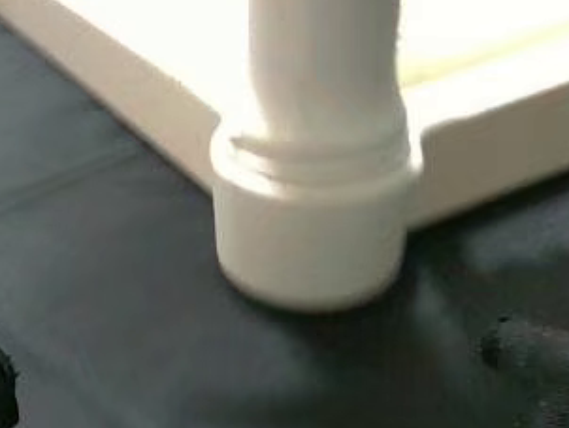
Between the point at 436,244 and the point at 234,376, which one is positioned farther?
the point at 436,244

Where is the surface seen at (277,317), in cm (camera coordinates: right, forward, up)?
(-0.2, 18.9, -2.6)

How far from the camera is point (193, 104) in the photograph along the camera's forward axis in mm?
230

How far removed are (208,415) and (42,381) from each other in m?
0.04

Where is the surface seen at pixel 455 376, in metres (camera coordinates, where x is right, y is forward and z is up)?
(0.038, 0.176, -0.037)

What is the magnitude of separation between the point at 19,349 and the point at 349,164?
0.289 ft

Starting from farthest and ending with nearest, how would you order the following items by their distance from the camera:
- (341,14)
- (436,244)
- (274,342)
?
(436,244) → (274,342) → (341,14)

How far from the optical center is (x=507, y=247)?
21.7cm

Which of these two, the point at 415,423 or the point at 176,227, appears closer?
the point at 415,423

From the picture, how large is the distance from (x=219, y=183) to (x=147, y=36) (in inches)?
4.43

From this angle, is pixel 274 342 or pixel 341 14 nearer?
pixel 341 14

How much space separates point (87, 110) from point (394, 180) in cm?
15.7

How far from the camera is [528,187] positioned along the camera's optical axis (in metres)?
0.24

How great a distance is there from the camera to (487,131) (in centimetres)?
20.6

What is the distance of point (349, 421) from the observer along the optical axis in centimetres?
16.2

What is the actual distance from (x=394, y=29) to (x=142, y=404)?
93 millimetres

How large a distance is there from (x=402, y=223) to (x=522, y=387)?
9.7 cm

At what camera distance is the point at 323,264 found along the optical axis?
7.26 inches

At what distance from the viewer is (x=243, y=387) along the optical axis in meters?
0.17

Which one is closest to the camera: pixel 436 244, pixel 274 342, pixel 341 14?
pixel 341 14

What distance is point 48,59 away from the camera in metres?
0.33

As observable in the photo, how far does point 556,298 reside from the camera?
0.20m

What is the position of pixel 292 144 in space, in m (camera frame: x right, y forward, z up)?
(0.001, 0.157, 0.013)
